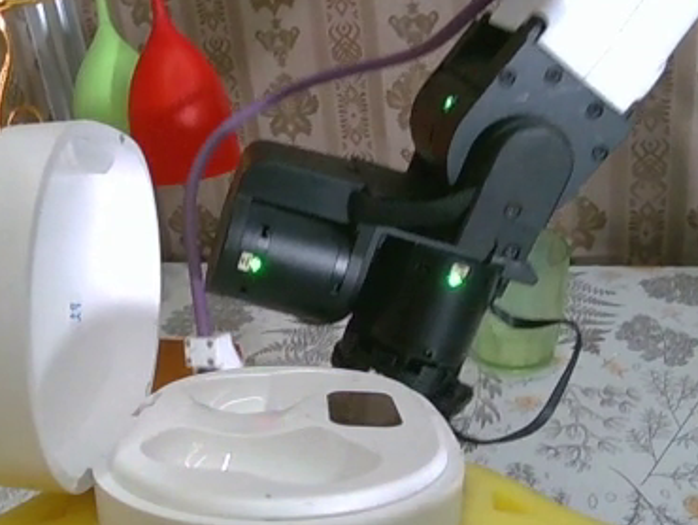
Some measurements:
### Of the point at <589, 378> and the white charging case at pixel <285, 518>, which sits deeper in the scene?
Looks like the point at <589, 378>.

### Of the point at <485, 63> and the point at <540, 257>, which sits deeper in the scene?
Looks like the point at <540, 257>.

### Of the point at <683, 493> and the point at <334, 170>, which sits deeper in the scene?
Looks like the point at <683, 493>.

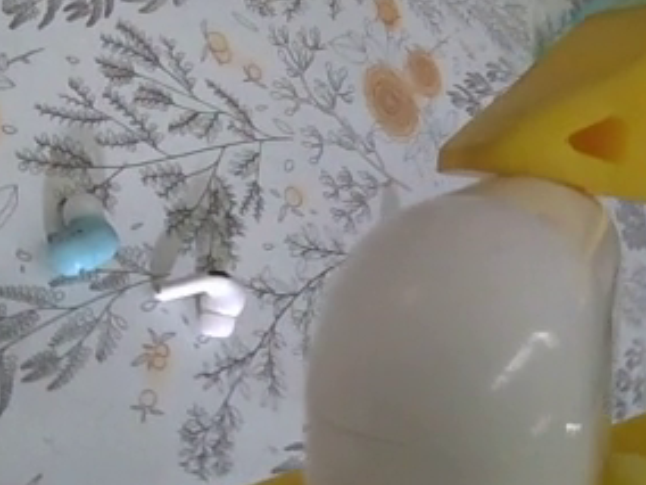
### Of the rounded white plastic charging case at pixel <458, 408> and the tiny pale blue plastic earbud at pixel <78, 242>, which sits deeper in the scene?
Looks like the tiny pale blue plastic earbud.

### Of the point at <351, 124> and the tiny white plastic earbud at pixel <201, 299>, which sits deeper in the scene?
Looks like the point at <351, 124>.

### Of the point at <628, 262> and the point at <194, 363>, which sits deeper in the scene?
Looks like the point at <628, 262>.

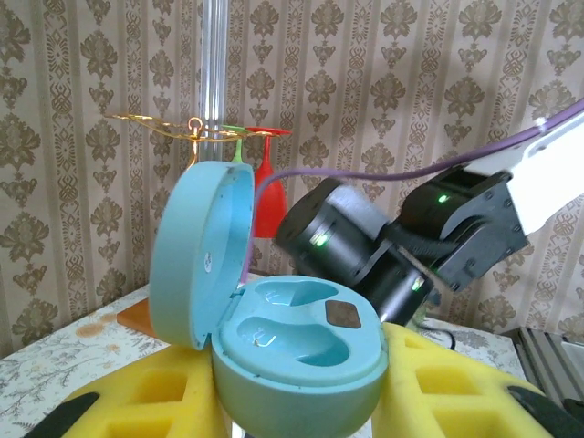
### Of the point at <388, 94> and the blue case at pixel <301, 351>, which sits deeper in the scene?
Looks like the point at <388, 94>.

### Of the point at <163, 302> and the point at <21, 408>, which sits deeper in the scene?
Looks like the point at <21, 408>.

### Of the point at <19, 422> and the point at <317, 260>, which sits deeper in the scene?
Looks like the point at <19, 422>.

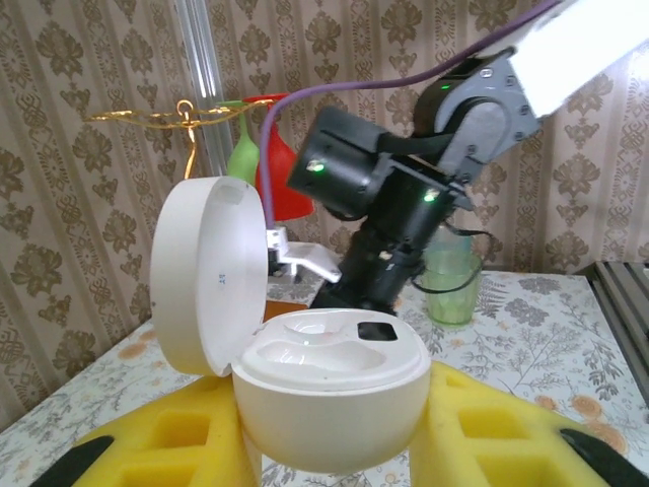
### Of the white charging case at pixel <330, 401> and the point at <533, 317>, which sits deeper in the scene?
Looks like the point at <533, 317>.

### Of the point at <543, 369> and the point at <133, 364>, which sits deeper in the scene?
Looks like the point at <133, 364>.

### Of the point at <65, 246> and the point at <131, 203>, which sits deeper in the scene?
Looks like the point at <131, 203>.

